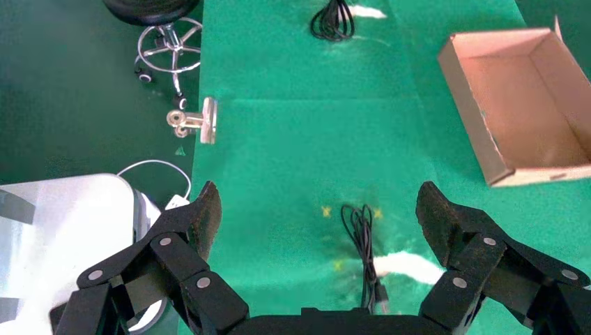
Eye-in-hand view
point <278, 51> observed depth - 50 centimetres
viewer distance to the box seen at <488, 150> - 41 centimetres
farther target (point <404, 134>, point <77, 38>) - Point <77, 38>
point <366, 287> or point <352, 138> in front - Point <366, 287>
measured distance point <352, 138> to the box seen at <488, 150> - 18 centimetres
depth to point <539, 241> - 39 centimetres
